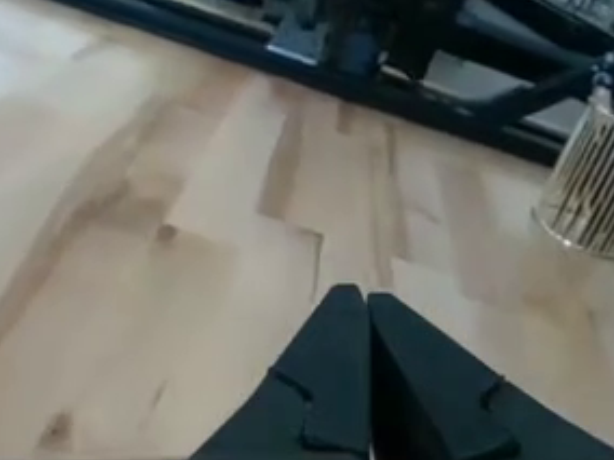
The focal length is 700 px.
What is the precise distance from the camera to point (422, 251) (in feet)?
1.453

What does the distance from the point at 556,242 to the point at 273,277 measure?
0.263m

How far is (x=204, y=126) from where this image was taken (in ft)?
1.646

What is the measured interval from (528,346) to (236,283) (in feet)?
0.539

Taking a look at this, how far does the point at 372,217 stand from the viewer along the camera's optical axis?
46.3 cm

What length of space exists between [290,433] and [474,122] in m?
0.639

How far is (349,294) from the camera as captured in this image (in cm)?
10.3

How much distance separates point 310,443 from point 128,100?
1.545 ft

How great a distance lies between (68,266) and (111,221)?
0.048 metres

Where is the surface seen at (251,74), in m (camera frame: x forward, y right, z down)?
(0.639, -0.051, -0.143)

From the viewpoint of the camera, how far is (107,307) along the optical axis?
0.303 meters

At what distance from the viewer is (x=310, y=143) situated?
21.13 inches

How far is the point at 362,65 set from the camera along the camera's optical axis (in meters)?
0.664

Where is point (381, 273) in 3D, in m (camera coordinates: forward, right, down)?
(0.404, 0.043, 0.024)

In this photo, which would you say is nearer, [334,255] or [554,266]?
[334,255]

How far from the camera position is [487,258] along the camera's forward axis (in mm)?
467

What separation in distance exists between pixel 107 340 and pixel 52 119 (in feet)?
0.673

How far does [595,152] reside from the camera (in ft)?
1.684

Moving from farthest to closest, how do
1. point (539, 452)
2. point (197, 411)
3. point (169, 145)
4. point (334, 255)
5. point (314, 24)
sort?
1. point (314, 24)
2. point (169, 145)
3. point (334, 255)
4. point (197, 411)
5. point (539, 452)

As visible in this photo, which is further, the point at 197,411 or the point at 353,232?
the point at 353,232

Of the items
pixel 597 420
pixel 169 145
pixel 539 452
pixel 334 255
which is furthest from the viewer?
pixel 169 145

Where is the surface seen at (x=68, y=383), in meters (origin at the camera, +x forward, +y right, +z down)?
(0.260, -0.088, 0.056)

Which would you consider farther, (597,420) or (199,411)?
(597,420)
